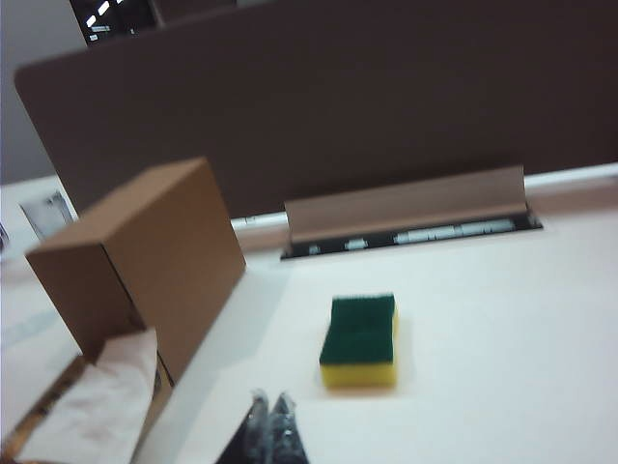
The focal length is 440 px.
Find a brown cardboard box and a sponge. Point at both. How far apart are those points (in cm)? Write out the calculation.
Brown cardboard box: pixel (151, 258), depth ≈ 45.6 cm
Sponge: pixel (357, 358), depth ≈ 40.7 cm
Offset in the image plane ≈ 22.8 cm
Depth offset = 45.6 - 40.7 = 4.9 cm
Distance = √(offset in the image plane² + depth offset²) = √(22.8² + 4.9²) = 23.3 cm
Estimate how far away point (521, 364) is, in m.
0.396
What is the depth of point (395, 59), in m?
0.635
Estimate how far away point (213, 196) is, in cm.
59.8
